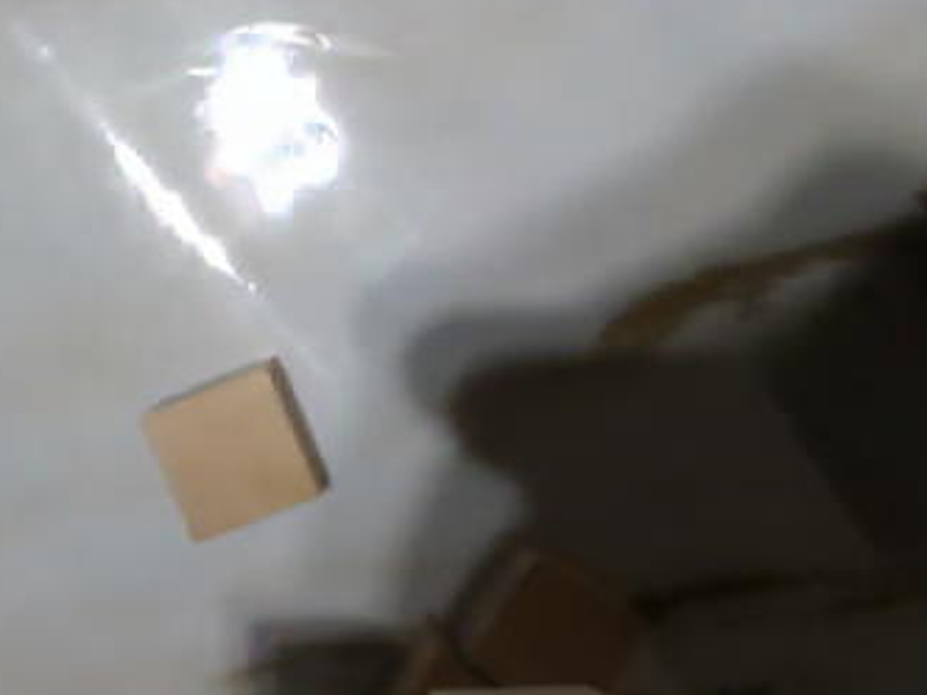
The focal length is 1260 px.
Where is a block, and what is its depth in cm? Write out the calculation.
Position in the image: (227, 431)
Edge pixels: (168, 479), (302, 424)
Size in the image = √((302 − 168)² + (479 − 424)²) = 145 px
Physical size ≈ 3.1 cm
Depth = focal length × physical size ÷ size in the image = 1260 × 3.1 ÷ 145 = 26.9 cm
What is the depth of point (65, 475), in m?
0.300
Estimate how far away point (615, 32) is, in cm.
28.0
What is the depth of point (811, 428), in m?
0.295
